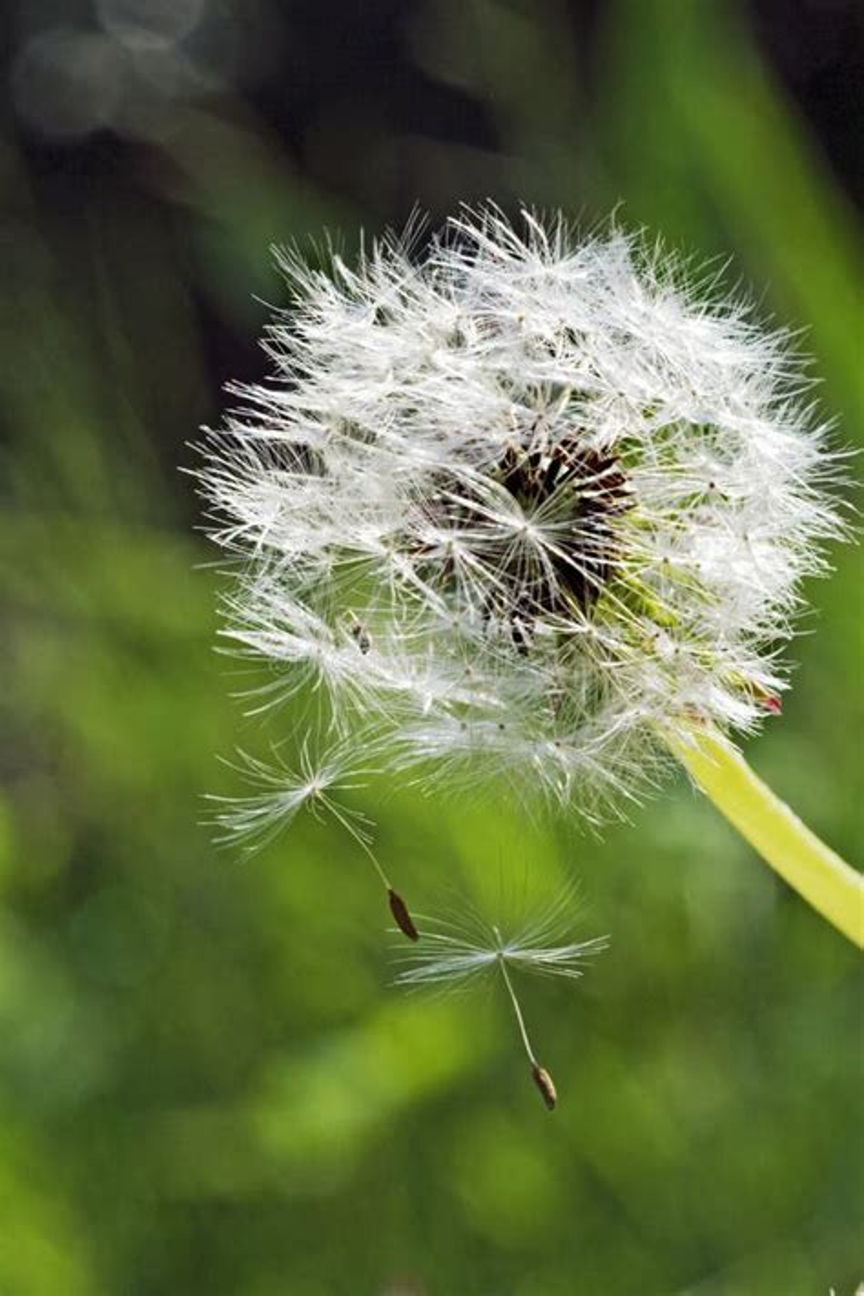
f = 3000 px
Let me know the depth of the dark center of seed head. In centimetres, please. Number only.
18.6
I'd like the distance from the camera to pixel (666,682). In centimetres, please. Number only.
18.7
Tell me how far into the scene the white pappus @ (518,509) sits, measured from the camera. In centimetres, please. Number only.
18.6
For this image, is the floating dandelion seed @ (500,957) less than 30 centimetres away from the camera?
yes
